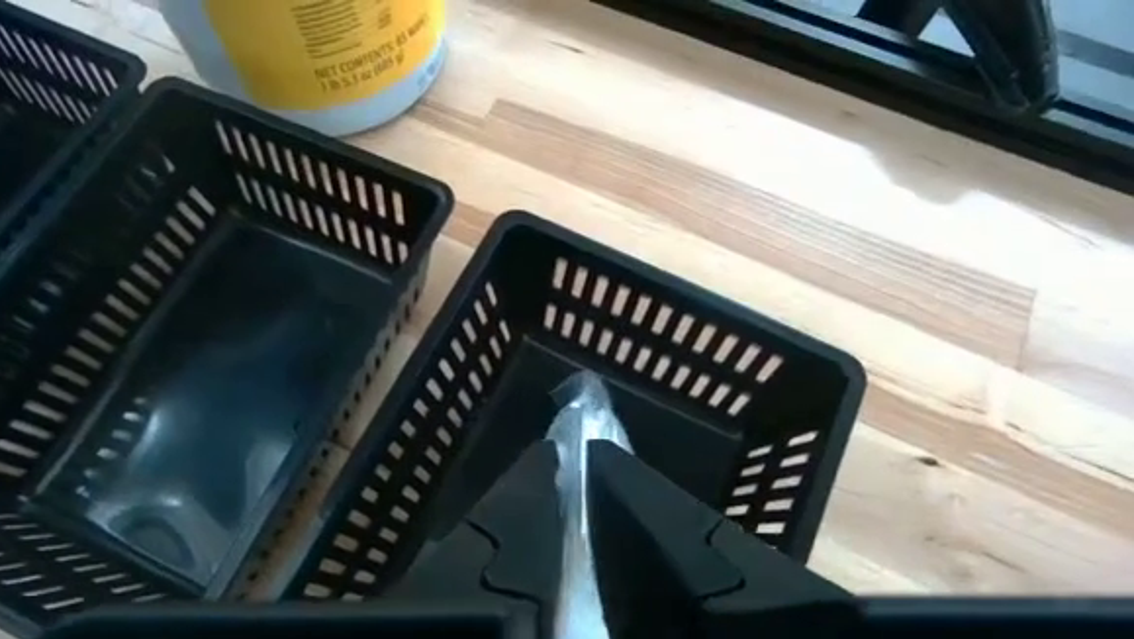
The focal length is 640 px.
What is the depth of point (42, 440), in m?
0.210
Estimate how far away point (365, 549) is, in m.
0.182
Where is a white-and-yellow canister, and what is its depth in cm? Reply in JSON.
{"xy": [331, 61], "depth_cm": 23.0}
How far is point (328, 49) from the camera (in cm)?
22.4
